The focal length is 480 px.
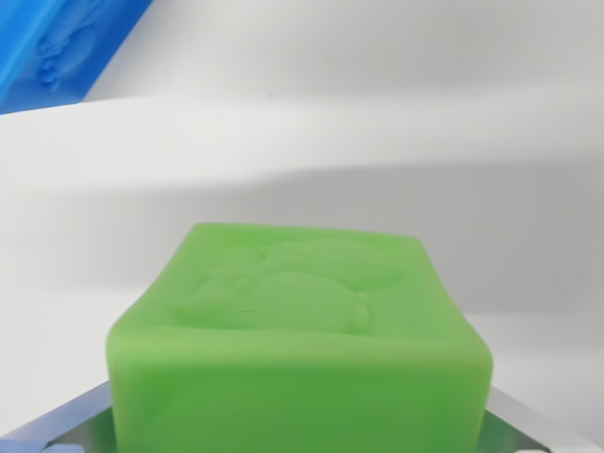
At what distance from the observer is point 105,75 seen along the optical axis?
162mm

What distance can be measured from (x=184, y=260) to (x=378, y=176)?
0.10 meters

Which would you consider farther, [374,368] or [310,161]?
[310,161]

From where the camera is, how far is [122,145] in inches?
6.64

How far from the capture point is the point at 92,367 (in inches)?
7.64

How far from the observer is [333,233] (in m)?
0.10

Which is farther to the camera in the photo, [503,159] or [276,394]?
[503,159]

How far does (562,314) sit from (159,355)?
0.548 ft

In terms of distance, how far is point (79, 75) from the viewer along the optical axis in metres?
0.15

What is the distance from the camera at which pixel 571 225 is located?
175 millimetres

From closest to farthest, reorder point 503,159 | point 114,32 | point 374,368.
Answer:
1. point 374,368
2. point 114,32
3. point 503,159

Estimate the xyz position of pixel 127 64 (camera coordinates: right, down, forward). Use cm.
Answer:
(-6.0, -5.5, 16.1)

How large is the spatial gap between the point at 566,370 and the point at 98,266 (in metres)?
0.19

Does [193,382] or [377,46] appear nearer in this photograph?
[193,382]

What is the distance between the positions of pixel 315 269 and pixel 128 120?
109 millimetres

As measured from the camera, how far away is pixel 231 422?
0.07 meters

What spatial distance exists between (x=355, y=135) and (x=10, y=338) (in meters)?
0.16

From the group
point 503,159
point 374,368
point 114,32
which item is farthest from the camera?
point 503,159

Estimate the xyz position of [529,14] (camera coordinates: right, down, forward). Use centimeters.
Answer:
(7.1, -6.9, 15.5)

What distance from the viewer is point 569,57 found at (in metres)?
0.16

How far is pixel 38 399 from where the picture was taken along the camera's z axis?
19.9 centimetres

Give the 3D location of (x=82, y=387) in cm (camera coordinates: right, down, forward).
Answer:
(-9.3, 6.5, 19.7)

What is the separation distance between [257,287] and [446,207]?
11.0 cm
